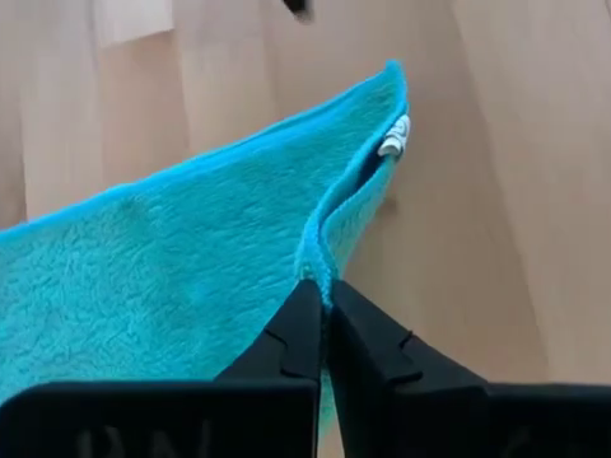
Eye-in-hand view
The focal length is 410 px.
The distance between the camera and the spot at pixel [192, 134] comes out to 20.7 centimeters.
The spot at pixel [294, 157] appears at a camera distance of 19.4 centimeters.
Seen from the camera, the spot at pixel [85, 229] lies at a depth of 19.8 centimeters.
Taking depth into account, the spot at pixel [294, 157] and the spot at pixel [197, 223] are 5.5 centimeters apart.
The real-world distance between the spot at pixel [192, 134] and the spot at pixel [0, 251] is approximately 11.5 centimeters.
The segment joining the spot at pixel [85, 192] and the spot at pixel [85, 229] has a length of 2.2 centimeters.
